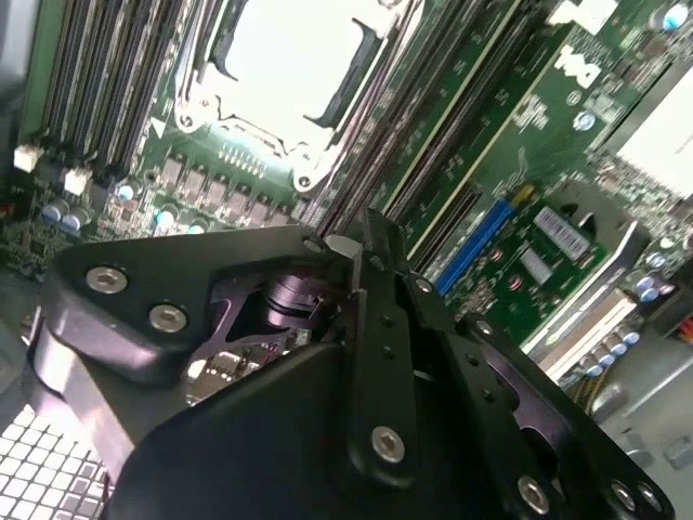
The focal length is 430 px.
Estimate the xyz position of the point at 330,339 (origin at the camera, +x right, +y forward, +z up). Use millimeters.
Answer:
(-3, 104, -20)

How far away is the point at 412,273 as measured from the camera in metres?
0.138

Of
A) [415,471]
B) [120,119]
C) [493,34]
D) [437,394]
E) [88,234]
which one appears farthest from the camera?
[88,234]

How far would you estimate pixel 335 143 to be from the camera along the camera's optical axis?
0.608ft

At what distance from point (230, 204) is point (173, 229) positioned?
0.032 meters

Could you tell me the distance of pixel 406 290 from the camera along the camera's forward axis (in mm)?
127

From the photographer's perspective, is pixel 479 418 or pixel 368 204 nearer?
pixel 479 418

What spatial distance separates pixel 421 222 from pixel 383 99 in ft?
0.182

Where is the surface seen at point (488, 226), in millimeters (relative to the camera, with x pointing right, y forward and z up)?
(67, 200, 14)

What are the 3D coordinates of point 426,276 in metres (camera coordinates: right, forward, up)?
(0.042, 0.221, -0.010)

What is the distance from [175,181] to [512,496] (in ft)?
0.584

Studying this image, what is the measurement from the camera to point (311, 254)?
0.116m

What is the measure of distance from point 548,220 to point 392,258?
0.236ft

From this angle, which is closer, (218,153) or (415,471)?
(415,471)

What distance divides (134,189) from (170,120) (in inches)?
1.44

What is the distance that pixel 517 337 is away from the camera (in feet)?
0.510

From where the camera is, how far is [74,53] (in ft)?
0.546

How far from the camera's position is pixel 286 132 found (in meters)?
0.180

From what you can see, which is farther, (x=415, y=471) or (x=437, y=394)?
(x=437, y=394)

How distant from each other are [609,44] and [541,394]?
0.147m

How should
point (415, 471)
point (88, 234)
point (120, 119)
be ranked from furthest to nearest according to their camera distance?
point (88, 234) > point (120, 119) > point (415, 471)

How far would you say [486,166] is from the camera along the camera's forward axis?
0.193 metres

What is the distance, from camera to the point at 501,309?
17.0 centimetres
